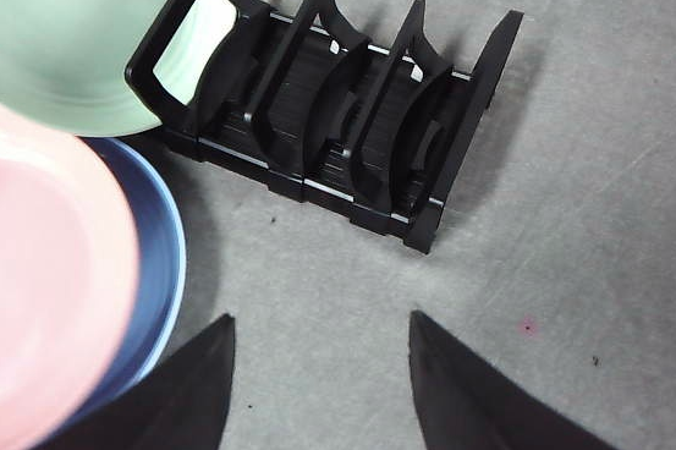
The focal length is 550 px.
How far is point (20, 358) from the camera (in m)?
0.317
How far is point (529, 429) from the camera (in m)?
0.074
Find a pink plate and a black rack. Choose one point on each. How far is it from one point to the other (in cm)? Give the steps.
Pink plate: at (31, 242), depth ~ 34.2 cm
Black rack: at (367, 103), depth ~ 27.5 cm
Offset across the image ~ 21.5 cm
Depth offset = 34.2 - 27.5 = 6.7 cm
Total distance = sqrt(offset across the image**2 + depth offset**2) = sqrt(21.5**2 + 6.7**2) = 22.5 cm
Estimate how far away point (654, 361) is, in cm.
29.2
